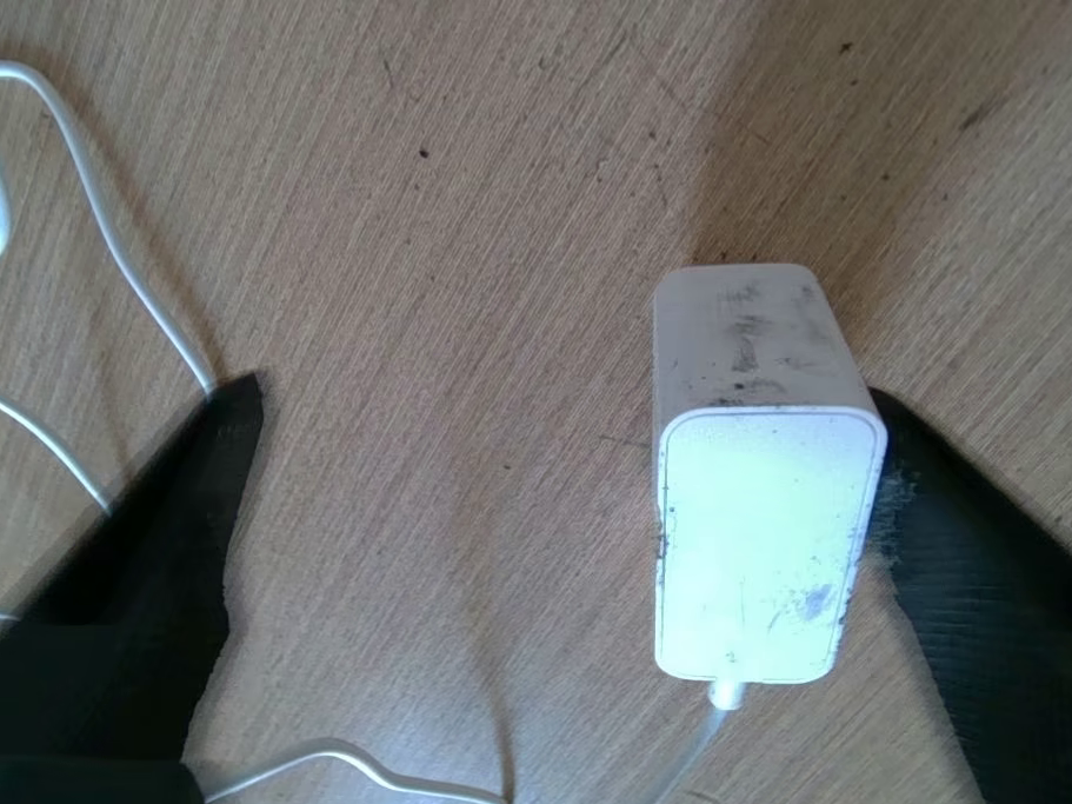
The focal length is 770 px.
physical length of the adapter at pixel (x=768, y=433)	70mm.
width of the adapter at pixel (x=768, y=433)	29mm.
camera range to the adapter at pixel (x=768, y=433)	100mm.
